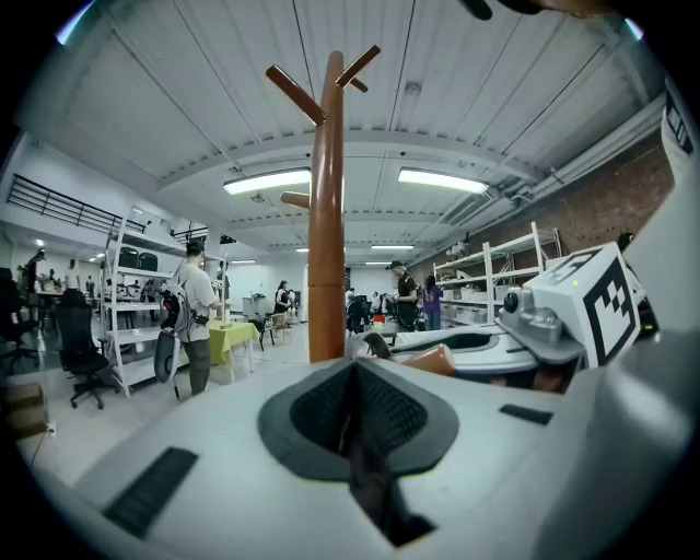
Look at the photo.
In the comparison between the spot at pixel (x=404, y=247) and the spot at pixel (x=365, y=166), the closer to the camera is the spot at pixel (x=365, y=166).
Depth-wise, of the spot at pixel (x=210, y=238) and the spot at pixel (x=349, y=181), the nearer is the spot at pixel (x=349, y=181).
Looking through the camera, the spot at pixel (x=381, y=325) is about 2.46 m away.
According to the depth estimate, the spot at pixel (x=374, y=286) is 4.21 m from the camera.
